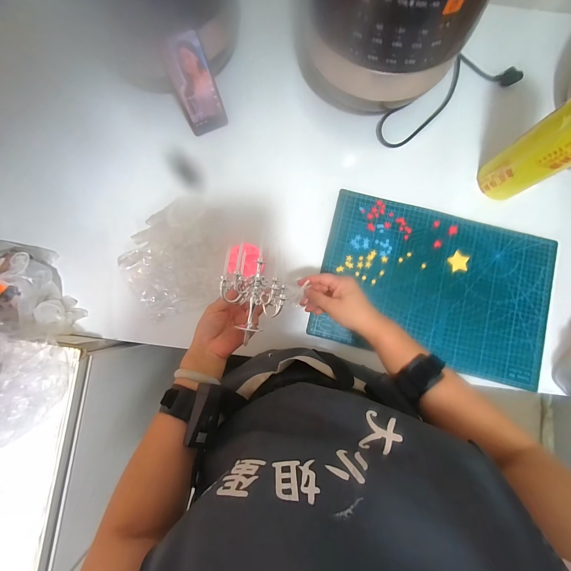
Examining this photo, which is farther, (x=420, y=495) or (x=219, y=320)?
(x=219, y=320)

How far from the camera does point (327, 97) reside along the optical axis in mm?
623

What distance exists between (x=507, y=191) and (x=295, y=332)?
49.5cm

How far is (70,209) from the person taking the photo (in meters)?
0.540

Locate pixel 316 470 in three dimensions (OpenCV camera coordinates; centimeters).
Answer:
(2.5, 14.9, 21.9)

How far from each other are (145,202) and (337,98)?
1.601ft

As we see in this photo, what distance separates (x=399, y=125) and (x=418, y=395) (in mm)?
618

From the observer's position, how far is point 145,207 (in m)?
0.571

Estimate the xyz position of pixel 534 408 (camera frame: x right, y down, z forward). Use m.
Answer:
(1.132, 0.559, 1.235)

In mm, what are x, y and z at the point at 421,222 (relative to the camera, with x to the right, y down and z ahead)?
(275, -129, 552)

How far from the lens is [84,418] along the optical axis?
1.523 ft

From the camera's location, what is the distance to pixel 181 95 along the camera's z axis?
494 mm

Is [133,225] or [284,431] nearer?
[284,431]

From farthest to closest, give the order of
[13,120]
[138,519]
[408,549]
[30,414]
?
[13,120], [30,414], [138,519], [408,549]

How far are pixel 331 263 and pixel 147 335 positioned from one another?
0.383m

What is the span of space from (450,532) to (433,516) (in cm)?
1.0

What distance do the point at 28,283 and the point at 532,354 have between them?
93.8cm

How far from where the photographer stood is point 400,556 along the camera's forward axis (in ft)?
0.527

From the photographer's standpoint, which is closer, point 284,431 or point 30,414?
point 284,431

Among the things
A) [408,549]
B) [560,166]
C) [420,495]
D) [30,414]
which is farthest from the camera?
[560,166]

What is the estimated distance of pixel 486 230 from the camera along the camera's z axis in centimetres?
55.4

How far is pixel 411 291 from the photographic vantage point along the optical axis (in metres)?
0.537

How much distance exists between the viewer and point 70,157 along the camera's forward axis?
0.535 meters
